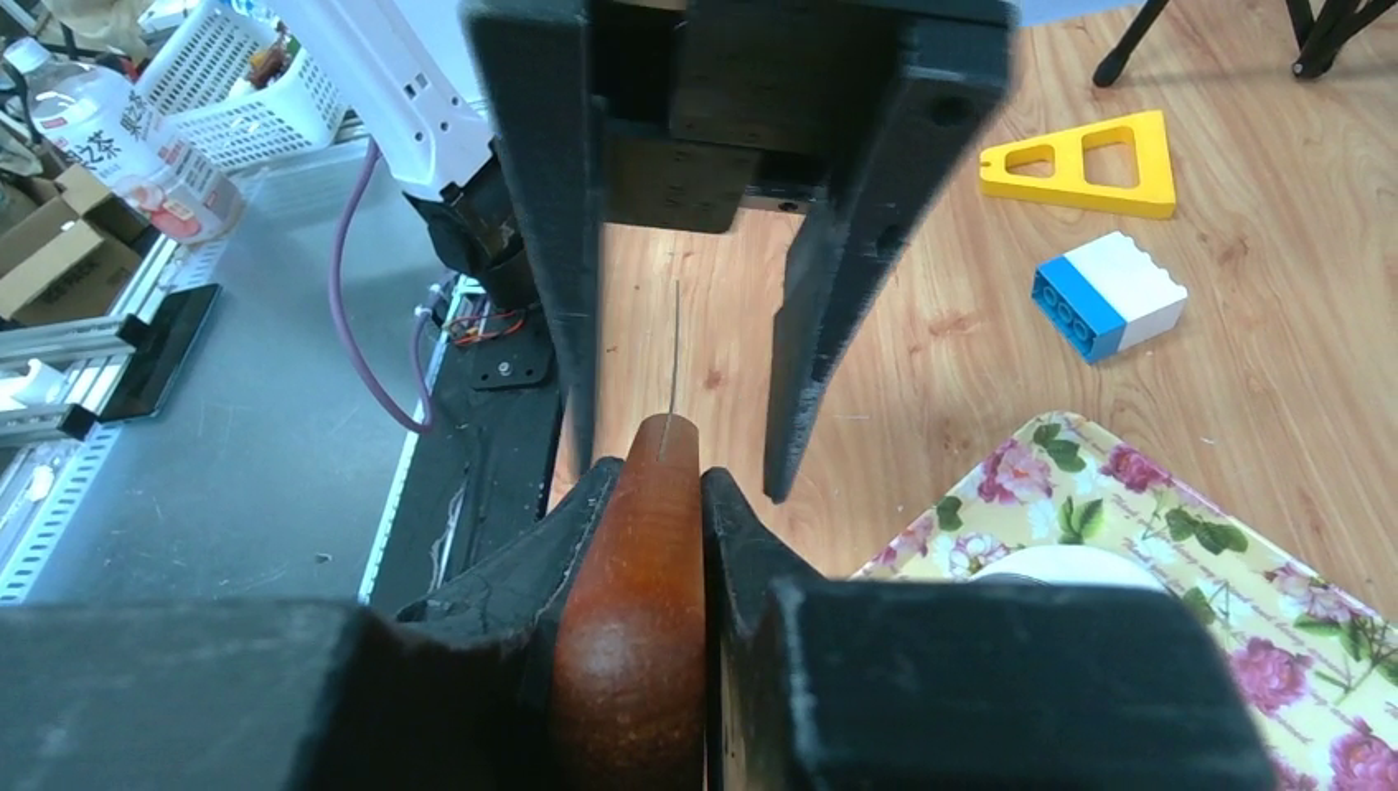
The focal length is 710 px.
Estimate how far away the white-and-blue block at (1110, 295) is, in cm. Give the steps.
Physical span ≈ 7.1 cm
Edge pixels: (1086, 243), (1133, 345)
Span in pixels = √((1133 - 1086)² + (345 - 243)²) = 112 px
Depth = focal length · physical span / span in pixels = 710 · 7.1 / 112 = 45.0 cm
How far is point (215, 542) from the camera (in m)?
0.562
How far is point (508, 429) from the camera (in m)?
0.541
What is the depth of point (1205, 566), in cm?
36.2
